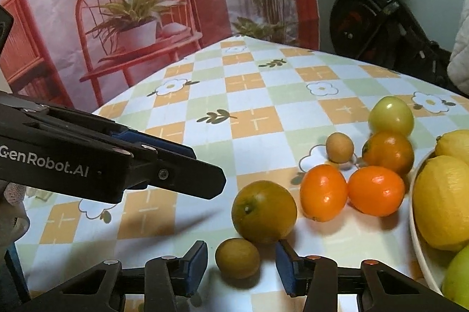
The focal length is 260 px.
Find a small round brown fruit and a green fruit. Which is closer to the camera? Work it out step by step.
Small round brown fruit: at (236, 258), depth ≈ 15.2 cm
Green fruit: at (391, 115), depth ≈ 20.5 cm
Compare the depths: 15.2 < 20.5
Closer to the camera: small round brown fruit
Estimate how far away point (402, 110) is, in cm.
20.2
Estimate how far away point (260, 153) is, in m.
0.249
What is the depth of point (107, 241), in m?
0.205
